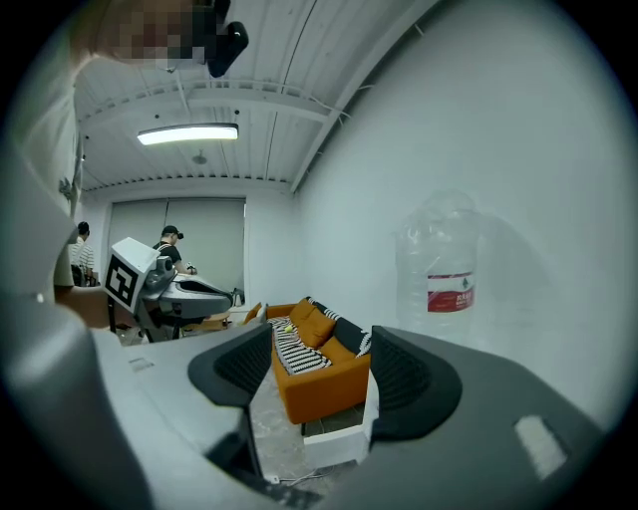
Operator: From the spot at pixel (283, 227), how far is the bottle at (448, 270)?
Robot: The direct distance between the spot at pixel (283, 227) and the bottle at (448, 270) works out to 2.93 m.
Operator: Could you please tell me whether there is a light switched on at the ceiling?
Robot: Yes, there is.
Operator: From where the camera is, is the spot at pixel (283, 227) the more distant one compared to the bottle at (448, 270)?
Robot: Yep.
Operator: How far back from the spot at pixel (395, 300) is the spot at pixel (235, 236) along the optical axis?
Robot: Along the depth axis, the spot at pixel (235, 236) lies beyond the spot at pixel (395, 300) by 2.03 m.
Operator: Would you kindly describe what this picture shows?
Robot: This wide-angle view from a gripper shows a white-walled room with an orange sofa holding cushions and a striped cloth, a clear plastic bottle with a red and white label on the right, and people in the background on the left.
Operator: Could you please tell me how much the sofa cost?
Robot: I'm sorry, but I can't tell the sofa's price from a photo.
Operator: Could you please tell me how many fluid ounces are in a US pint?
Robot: There are 16 US fluid ounces in a US pint.
